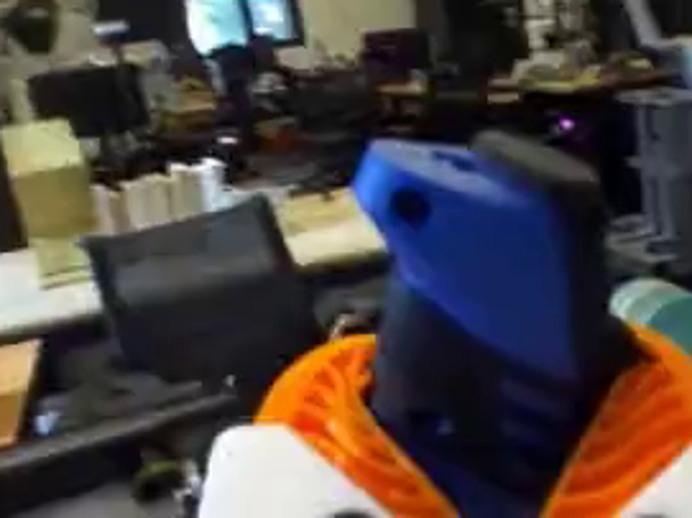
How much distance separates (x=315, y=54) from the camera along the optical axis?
5.637 meters

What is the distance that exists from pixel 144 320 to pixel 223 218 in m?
0.252

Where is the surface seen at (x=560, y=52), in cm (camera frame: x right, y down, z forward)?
(118.2, -114.4, 505.6)

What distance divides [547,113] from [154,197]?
292.0 cm

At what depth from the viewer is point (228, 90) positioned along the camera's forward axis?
4.854 m

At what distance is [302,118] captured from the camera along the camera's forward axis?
473.9cm

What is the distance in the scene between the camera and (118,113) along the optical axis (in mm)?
4444

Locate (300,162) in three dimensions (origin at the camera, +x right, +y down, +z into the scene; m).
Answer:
(-0.196, -0.440, 4.326)

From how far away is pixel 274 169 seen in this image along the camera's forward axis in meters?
4.245

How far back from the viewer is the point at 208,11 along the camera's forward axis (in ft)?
18.317

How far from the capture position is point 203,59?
198.26 inches

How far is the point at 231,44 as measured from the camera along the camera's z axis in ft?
17.292

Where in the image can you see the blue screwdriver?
(478, 284)
